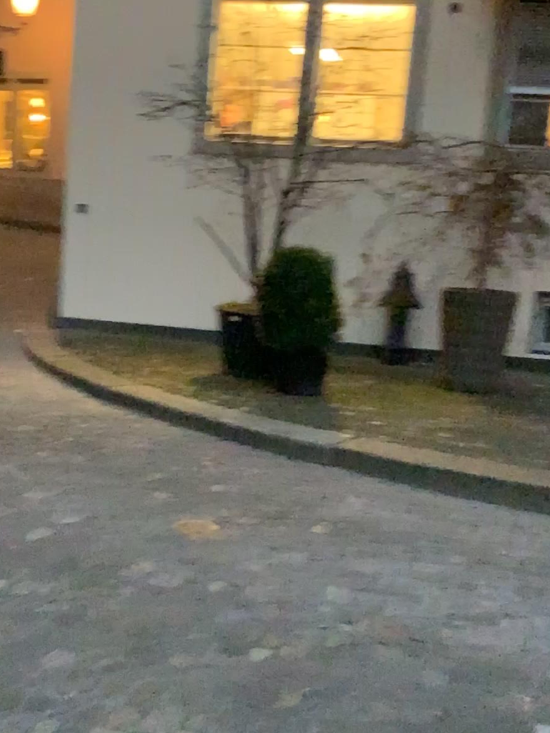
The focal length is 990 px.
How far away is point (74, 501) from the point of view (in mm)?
4174

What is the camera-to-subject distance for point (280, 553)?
3769 millimetres

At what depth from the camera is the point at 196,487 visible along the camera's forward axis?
15.1 ft

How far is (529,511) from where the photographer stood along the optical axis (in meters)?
4.91

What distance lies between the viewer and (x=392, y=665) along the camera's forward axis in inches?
114

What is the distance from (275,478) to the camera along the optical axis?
16.1ft

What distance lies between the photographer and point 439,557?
12.9ft

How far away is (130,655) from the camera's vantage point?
2788mm

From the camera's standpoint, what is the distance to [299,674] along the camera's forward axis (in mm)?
2778

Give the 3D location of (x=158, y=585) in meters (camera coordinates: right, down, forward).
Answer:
(-0.39, 0.75, 3.32)
